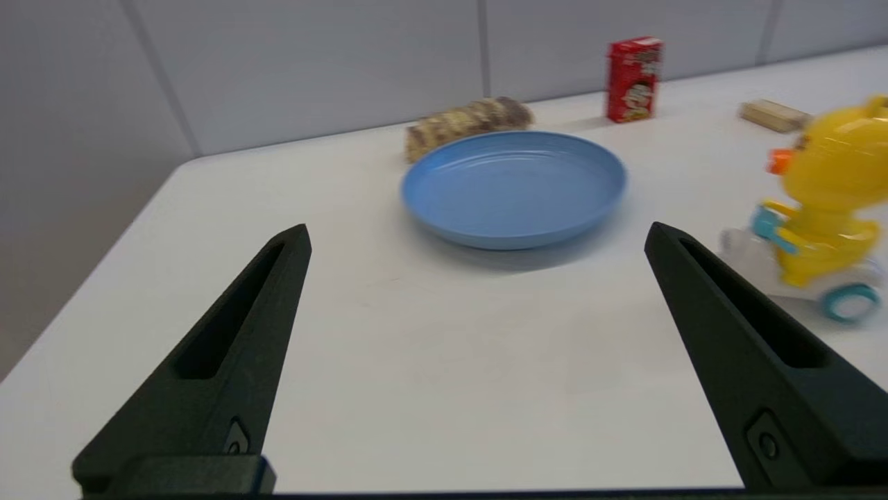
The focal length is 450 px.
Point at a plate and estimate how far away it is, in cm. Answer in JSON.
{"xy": [510, 189], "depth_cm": 41.9}
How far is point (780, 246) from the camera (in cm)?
25.1
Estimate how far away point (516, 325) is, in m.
0.290
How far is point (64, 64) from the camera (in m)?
0.523
